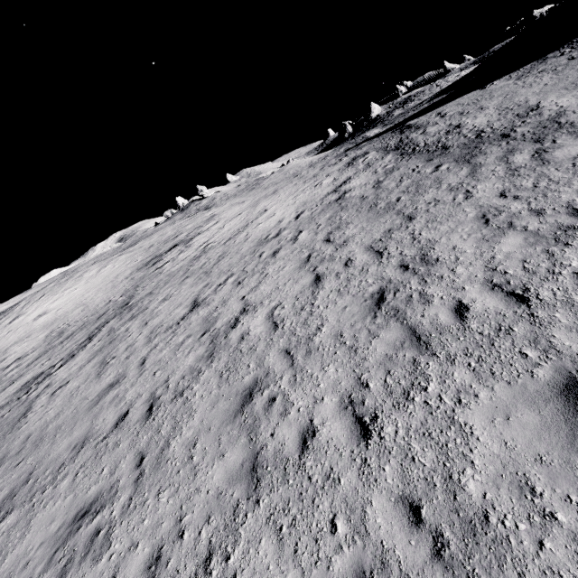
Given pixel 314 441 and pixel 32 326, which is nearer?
pixel 314 441

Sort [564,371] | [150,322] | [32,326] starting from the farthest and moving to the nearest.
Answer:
[32,326] > [150,322] > [564,371]

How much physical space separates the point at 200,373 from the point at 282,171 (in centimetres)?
3656

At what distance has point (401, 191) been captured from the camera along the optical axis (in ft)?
41.4

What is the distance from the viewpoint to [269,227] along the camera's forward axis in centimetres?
1675

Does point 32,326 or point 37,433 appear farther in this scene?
point 32,326

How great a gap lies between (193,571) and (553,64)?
29.5 metres

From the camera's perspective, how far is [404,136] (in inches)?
828

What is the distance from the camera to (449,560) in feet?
11.1

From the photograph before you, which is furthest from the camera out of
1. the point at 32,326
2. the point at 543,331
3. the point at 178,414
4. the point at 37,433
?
the point at 32,326

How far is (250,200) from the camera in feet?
95.0

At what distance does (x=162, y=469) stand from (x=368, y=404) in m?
4.59

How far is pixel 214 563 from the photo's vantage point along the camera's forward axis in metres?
4.38

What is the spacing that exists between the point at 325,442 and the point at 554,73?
24.1 m

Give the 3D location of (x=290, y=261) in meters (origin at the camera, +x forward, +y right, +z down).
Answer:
(11.76, 0.06, -1.12)

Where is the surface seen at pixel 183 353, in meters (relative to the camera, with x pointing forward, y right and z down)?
(9.53, -3.47, 2.13)

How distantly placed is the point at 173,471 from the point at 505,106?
22426 millimetres

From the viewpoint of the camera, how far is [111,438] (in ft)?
25.1

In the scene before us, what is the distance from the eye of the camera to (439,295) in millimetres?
6820

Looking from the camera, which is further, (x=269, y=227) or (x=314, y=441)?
(x=269, y=227)

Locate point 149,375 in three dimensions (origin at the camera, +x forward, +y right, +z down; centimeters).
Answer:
(934, -451, 279)

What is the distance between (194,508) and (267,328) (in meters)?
4.59

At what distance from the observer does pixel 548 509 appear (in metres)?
3.38
